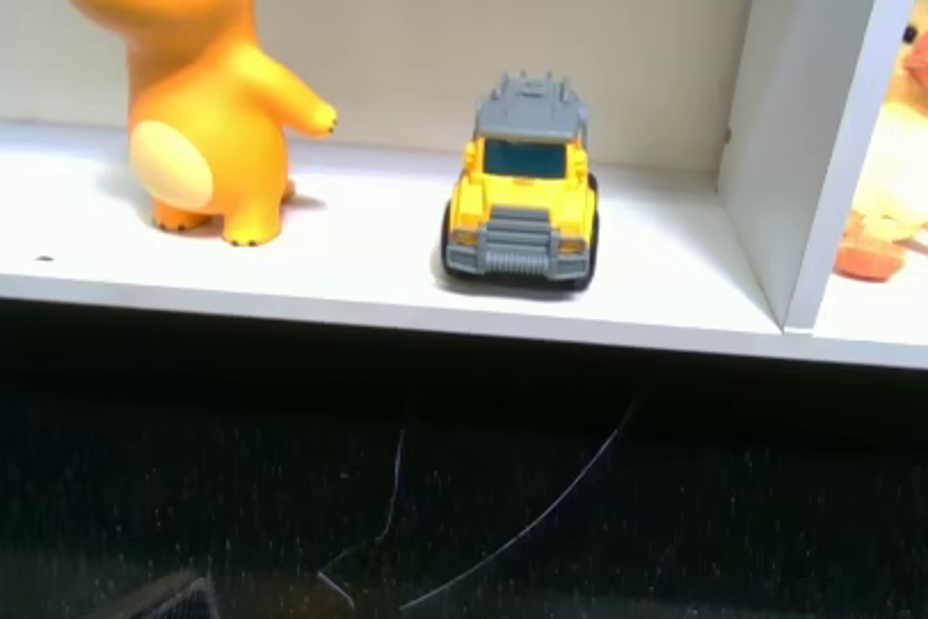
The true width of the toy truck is 51 millimetres.
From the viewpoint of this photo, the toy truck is 279 millimetres away.
